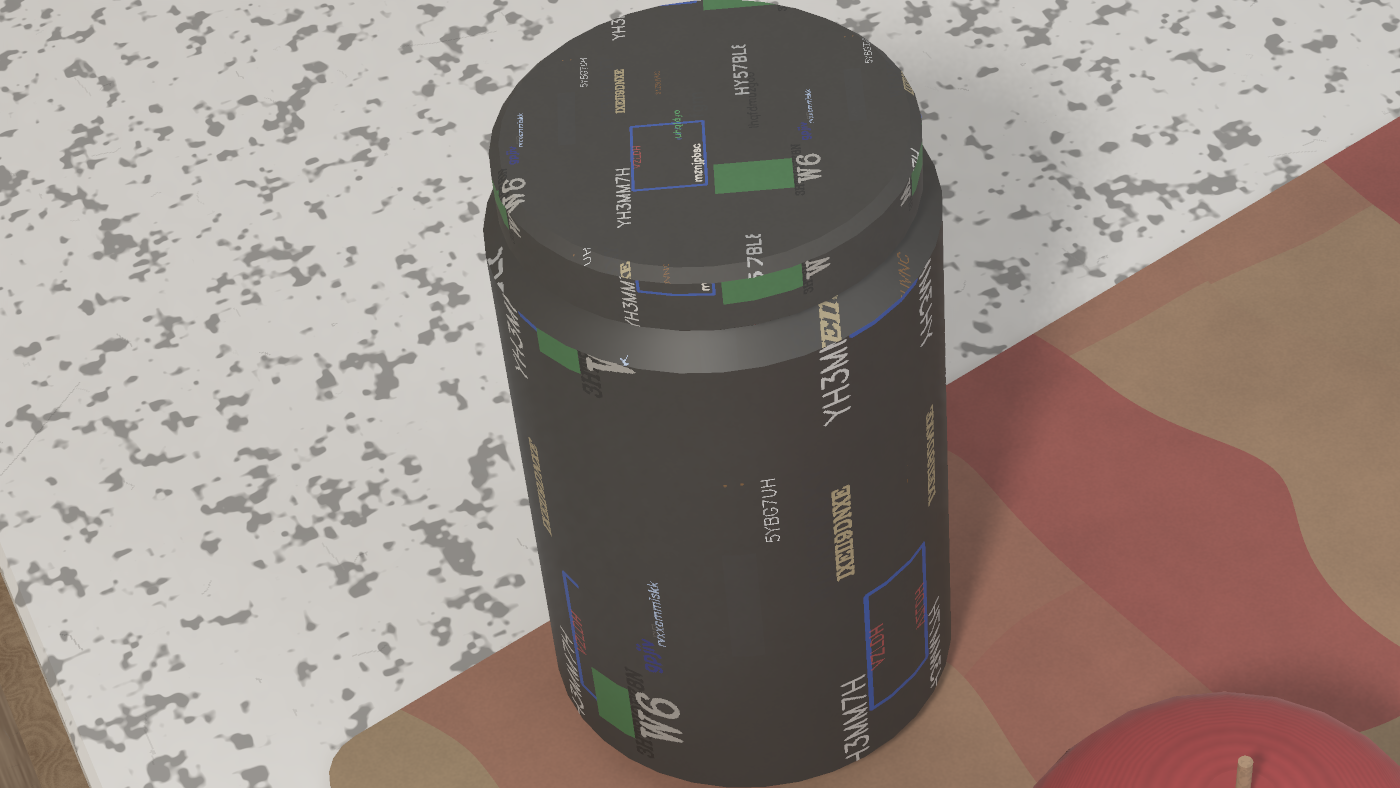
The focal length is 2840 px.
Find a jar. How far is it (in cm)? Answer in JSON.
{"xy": [729, 384], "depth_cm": 49.2}
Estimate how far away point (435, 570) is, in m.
0.63
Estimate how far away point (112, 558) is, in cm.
64.2
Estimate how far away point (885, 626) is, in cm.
55.4
